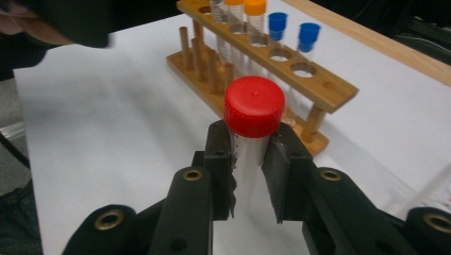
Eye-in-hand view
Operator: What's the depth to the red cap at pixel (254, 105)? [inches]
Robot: 2.6 inches
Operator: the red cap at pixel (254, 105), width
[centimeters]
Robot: 1.7 centimeters
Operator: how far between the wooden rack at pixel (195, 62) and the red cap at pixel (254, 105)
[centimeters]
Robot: 23.2 centimeters
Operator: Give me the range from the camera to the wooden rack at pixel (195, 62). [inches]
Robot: 11.1 inches
